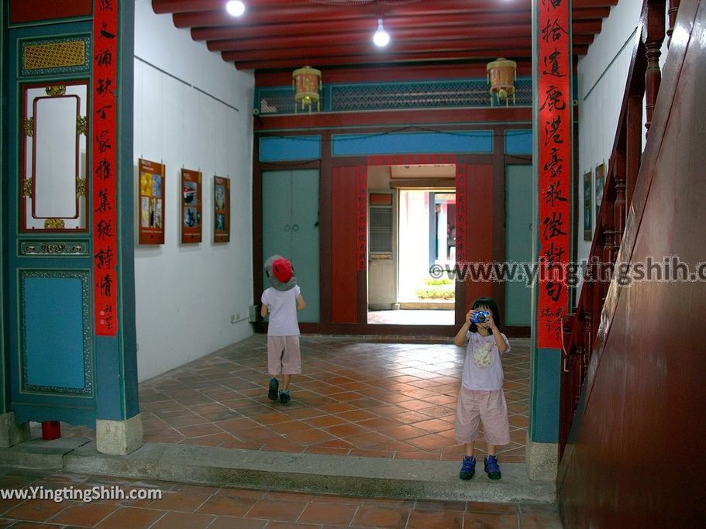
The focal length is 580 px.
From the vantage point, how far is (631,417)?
5.85ft

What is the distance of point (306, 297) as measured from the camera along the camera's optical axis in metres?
8.45

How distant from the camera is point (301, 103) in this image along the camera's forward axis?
827cm

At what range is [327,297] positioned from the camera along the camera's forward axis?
838 cm

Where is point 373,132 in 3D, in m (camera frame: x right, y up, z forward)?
(0.29, 1.87, 8.18)

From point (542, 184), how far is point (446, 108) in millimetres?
5078

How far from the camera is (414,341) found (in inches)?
316

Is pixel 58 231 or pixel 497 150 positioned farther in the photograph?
pixel 497 150

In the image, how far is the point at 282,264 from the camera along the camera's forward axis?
186 inches

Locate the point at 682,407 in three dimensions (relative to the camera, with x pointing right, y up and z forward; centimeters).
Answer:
(80, -35, 139)

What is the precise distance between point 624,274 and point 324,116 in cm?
672

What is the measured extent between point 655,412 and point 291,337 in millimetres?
3507

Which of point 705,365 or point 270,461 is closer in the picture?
point 705,365

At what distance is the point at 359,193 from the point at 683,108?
6.78 metres

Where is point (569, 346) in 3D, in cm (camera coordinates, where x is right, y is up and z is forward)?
(109, -41, 287)

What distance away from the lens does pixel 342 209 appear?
8307 mm

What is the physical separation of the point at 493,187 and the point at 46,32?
5.81 metres

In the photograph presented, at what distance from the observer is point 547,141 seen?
10.5ft

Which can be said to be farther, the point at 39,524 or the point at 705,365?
the point at 39,524

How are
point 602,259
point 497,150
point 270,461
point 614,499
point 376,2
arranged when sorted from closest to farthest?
point 614,499, point 602,259, point 270,461, point 376,2, point 497,150

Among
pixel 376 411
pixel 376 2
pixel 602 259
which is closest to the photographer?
pixel 602 259

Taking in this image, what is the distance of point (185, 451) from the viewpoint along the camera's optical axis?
3.69 meters

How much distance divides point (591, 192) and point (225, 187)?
449 centimetres
